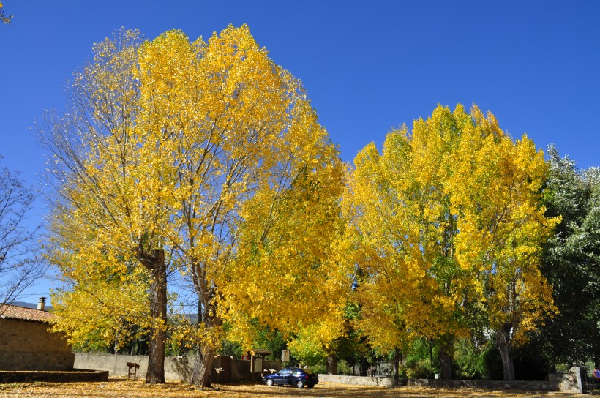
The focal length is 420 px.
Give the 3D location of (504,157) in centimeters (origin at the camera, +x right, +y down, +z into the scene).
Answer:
(946, -191, 1920)

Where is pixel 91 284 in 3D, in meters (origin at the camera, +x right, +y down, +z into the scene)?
(-8.41, 3.44, 16.77)

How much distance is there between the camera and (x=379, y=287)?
62.7 feet

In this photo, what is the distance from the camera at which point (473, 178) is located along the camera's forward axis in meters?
18.5

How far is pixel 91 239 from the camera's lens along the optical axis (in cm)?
1756

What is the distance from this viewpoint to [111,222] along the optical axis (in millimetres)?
16000

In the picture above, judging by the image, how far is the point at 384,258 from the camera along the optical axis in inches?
771

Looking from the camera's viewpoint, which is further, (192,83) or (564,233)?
(564,233)

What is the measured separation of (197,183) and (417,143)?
1368cm

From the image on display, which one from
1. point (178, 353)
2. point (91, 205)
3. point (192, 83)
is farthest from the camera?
point (178, 353)

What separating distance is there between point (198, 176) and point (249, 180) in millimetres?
1821

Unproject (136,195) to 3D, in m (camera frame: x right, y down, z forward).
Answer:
(-5.26, -0.11, 13.36)

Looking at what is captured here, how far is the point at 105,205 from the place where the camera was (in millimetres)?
16672

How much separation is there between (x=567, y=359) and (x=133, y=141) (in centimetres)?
2467

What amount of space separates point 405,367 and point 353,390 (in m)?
11.1

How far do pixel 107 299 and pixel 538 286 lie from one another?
1908 cm

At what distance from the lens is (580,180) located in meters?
25.8

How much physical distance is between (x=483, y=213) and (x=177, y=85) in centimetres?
1406

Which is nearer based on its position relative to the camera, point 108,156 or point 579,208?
point 108,156

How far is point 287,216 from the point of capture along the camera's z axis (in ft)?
49.8

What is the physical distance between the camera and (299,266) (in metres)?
14.1

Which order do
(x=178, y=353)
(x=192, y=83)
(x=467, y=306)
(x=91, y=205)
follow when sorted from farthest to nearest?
(x=178, y=353) > (x=467, y=306) > (x=91, y=205) > (x=192, y=83)

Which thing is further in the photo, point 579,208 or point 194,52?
point 579,208
